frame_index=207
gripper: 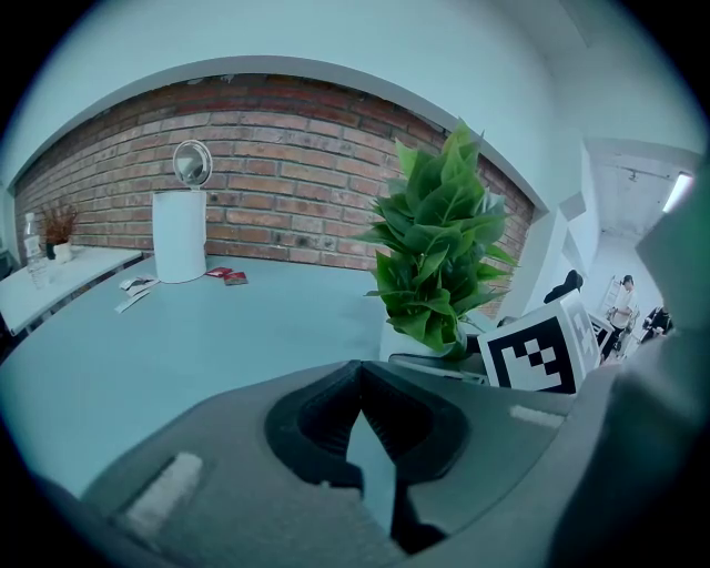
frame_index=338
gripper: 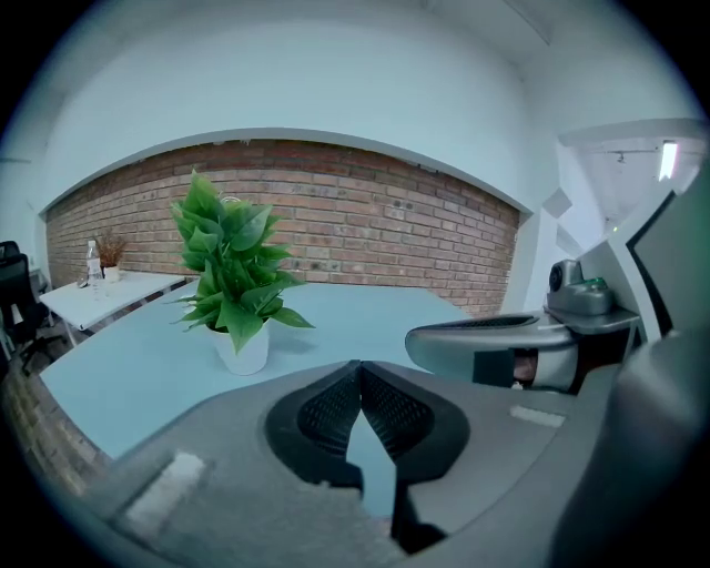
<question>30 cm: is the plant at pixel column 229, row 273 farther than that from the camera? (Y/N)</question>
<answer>N</answer>
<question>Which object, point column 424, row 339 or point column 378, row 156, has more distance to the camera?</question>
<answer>point column 378, row 156</answer>
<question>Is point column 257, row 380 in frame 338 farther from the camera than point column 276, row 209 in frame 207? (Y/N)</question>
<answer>N</answer>
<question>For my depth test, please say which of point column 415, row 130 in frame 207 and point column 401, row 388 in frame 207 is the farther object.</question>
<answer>point column 415, row 130 in frame 207</answer>
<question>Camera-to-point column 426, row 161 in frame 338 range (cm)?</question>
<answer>66.7</answer>
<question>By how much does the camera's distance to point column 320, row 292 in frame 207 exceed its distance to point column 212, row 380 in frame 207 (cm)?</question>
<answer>27.6</answer>
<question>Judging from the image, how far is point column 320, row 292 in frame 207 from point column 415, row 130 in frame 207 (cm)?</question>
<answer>70.4</answer>
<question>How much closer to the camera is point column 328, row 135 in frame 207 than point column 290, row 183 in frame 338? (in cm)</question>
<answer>20.9</answer>
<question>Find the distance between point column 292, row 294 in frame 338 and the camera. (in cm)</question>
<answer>61.3</answer>
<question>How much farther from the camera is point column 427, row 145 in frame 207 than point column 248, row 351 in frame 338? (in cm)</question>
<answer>31.8</answer>
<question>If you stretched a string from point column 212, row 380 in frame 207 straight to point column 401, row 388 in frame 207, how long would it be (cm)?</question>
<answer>22.1</answer>
